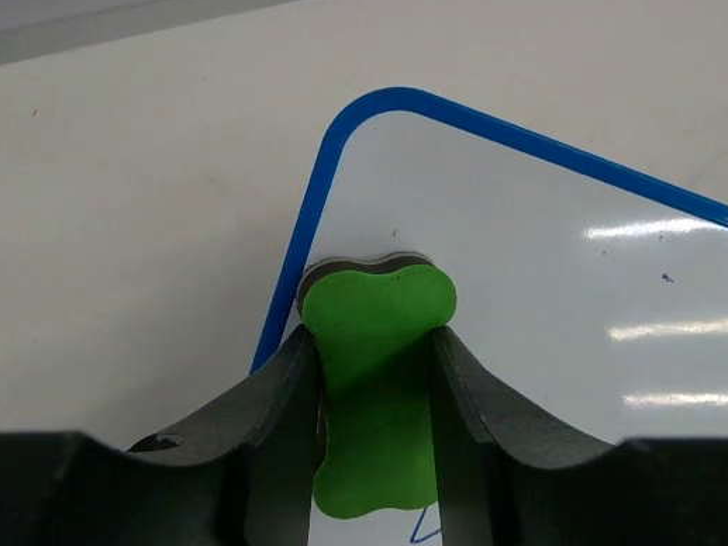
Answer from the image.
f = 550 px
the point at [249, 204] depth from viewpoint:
276 mm
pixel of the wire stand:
not in frame
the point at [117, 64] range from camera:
286 mm
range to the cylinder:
not in this picture
